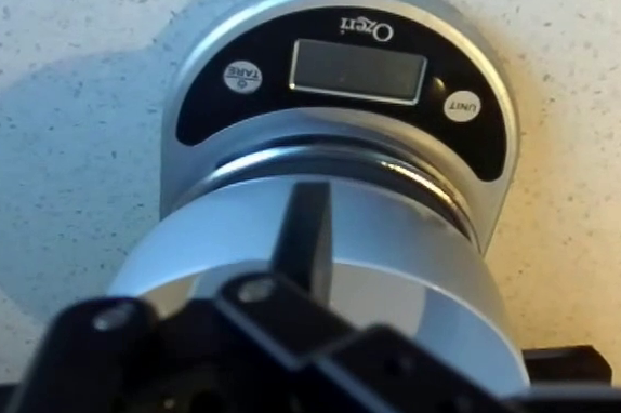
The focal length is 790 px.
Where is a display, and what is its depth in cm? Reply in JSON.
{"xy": [338, 69], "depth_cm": 31.6}
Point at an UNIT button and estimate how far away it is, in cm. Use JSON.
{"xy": [463, 102], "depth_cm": 32.6}
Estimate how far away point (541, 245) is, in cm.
40.7
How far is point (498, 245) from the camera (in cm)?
40.7
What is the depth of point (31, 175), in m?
0.368
